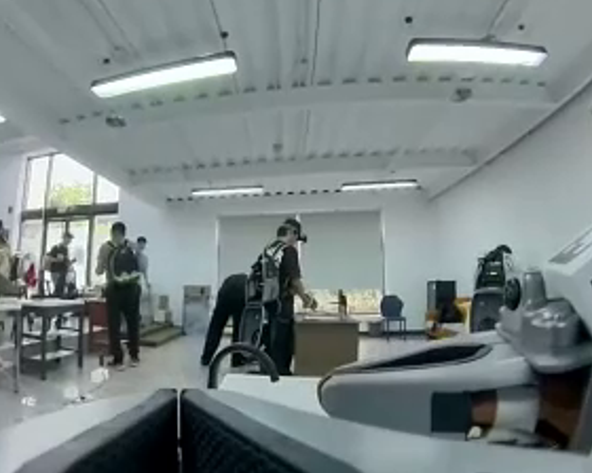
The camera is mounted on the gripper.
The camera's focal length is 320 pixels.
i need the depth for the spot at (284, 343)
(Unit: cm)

266.1 centimeters

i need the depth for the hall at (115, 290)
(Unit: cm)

325.4 centimeters

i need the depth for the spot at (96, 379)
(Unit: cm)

254.8 centimeters

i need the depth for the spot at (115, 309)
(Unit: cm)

325.3 centimeters

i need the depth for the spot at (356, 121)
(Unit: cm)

386.8 centimeters

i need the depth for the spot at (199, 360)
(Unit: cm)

383.2 centimeters

